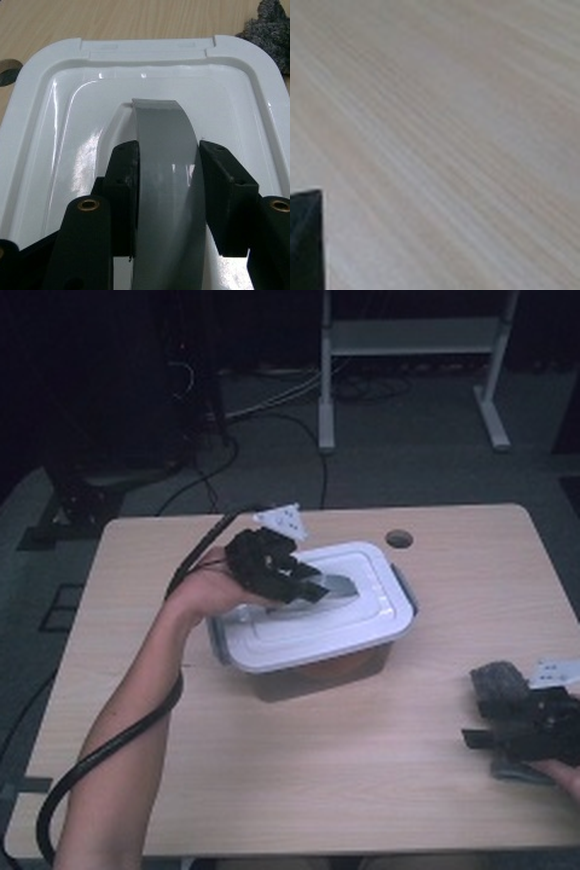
Estimate the camera's range to point (383,39). In centimetres, please. Roughly is fine.
=> 23 centimetres.
What's the z-distance of point (371,282) from the camera? In centimetres, please. Roughly is fine.
=> 17 centimetres.
How far away from the viewer does point (534,202) sit? In centimetres, please. Roughly is fine.
=> 17 centimetres.
